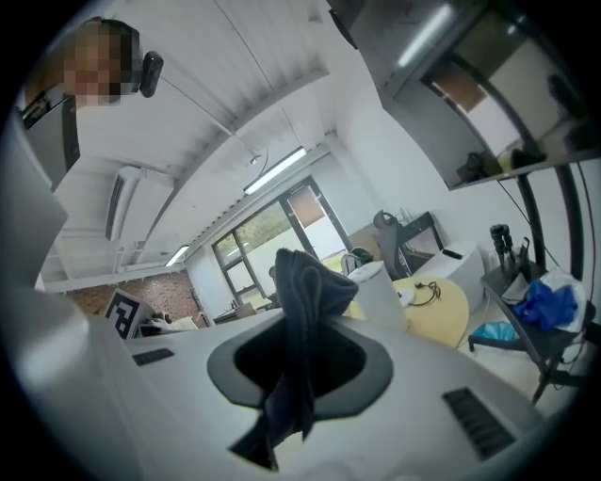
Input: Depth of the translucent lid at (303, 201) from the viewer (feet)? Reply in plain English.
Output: I don't see any translucent lid in this image.
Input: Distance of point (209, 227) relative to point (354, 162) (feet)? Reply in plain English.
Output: approx 12.4 feet
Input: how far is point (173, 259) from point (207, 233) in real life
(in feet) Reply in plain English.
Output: Somewhere around 3.6 feet.
